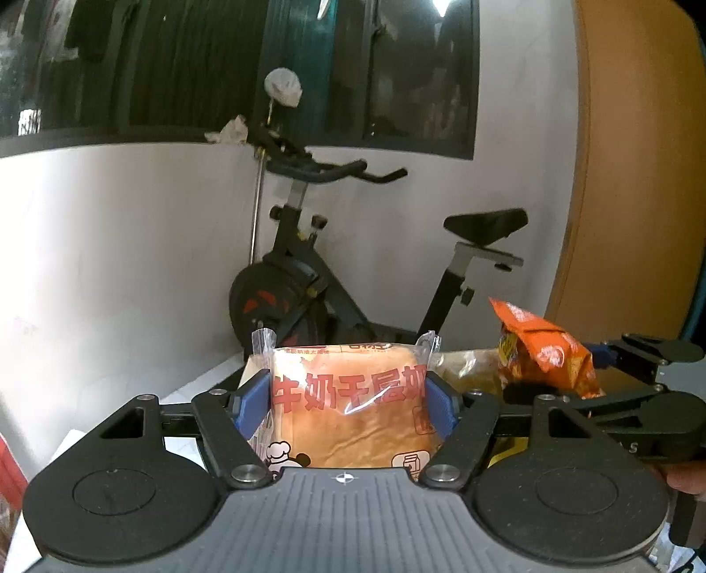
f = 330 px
<question>Tell me the distance from the camera to pixel x=297, y=107. Round it. Tell me briefly.</question>
<answer>Somewhere near 1.37 metres.</answer>
<question>What distance is pixel x=427, y=285 from the camera at? Round it. Tell me briefly.</question>
<answer>Around 1.21 metres.</answer>
<question>Report the depth value at pixel x=327, y=255. Round it. Tell me briefly.</question>
<answer>About 1.38 metres.</answer>
<question>Using depth, how far is pixel x=327, y=255 from pixel x=427, y=285? Round it. Tell me briefly.</question>
<answer>Around 0.44 metres, point to point.</answer>
<question>Now find how far pixel x=461, y=329 is from pixel x=116, y=525. Round it. Tell me briefly.</question>
<answer>My estimate is 1.25 metres.</answer>
<question>Judging by depth only, is pixel x=459, y=94 nearer to the viewer than pixel x=116, y=525? Reply YES or NO.</question>
<answer>NO.</answer>
